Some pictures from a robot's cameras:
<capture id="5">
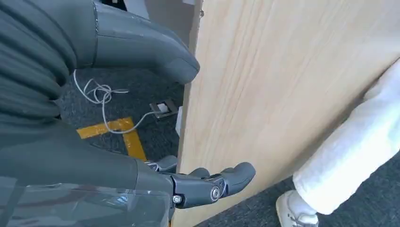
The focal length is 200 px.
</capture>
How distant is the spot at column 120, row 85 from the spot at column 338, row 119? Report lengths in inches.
39.5

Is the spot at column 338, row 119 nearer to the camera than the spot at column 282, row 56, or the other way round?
spot at column 282, row 56

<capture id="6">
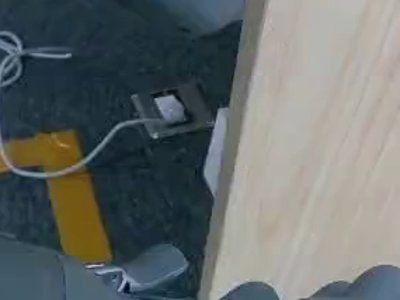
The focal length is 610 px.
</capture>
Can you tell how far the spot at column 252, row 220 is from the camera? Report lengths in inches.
12.3

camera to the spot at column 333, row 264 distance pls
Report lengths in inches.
15.3

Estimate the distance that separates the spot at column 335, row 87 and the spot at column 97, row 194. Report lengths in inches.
27.6

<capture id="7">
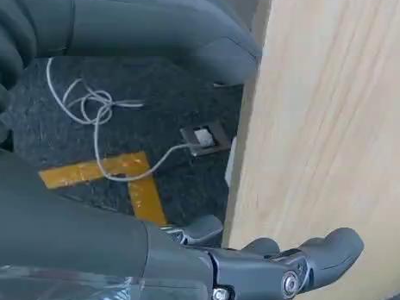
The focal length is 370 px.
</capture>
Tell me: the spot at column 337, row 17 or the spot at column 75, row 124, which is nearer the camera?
spot at column 337, row 17

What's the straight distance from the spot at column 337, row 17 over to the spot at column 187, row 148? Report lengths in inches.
33.1

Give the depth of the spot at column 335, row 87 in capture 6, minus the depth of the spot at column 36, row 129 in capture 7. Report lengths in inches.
-30.1

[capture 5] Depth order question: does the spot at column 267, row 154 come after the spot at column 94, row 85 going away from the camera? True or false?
False.

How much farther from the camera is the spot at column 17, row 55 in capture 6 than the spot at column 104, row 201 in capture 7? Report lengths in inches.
7.3

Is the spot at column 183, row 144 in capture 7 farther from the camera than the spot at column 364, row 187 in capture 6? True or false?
True.

